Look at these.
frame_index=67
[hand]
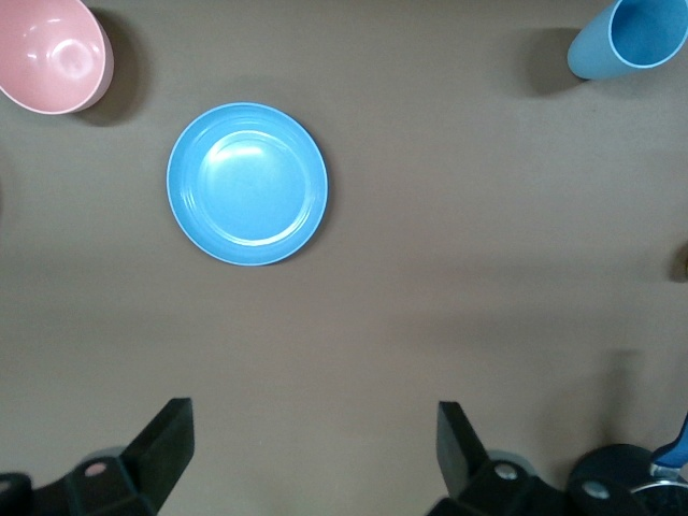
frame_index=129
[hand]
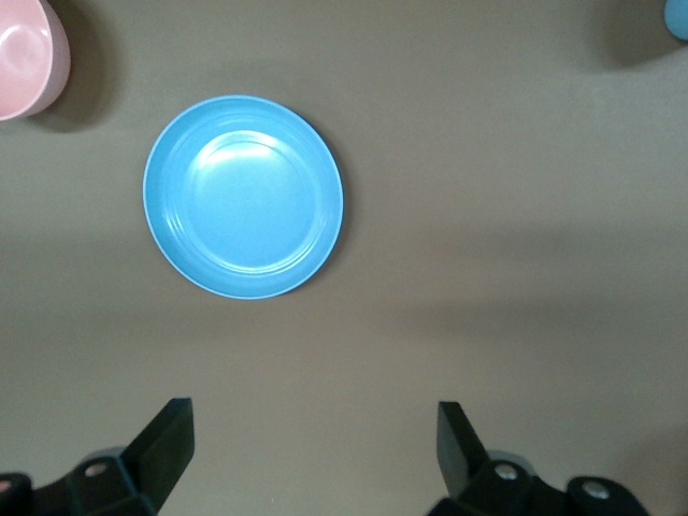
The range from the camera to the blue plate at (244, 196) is 17 inches.
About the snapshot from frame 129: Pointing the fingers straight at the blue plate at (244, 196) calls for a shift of 4 inches left and 4 inches up.
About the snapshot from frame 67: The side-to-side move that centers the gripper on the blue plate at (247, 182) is 4 inches left.
